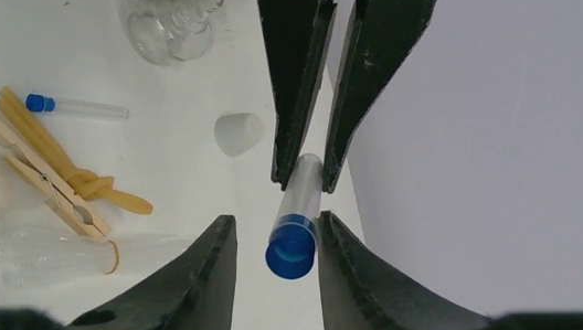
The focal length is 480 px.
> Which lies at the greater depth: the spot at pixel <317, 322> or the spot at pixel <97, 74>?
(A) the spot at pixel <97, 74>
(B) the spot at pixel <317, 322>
(B) the spot at pixel <317, 322>
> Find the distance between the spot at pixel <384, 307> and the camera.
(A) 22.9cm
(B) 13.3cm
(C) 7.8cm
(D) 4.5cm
(C) 7.8cm
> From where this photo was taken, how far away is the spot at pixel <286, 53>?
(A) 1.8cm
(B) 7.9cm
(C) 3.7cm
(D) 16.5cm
(D) 16.5cm
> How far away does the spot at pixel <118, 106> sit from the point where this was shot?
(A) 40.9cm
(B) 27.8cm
(A) 40.9cm
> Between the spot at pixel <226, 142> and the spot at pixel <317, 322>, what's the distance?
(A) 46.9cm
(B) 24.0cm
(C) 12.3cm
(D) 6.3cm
(B) 24.0cm
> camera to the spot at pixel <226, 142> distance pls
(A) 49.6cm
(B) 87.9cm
(A) 49.6cm
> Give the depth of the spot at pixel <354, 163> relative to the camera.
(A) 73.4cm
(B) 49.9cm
(A) 73.4cm
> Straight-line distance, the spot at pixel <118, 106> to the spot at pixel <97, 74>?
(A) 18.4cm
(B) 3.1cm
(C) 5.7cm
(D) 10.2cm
(B) 3.1cm
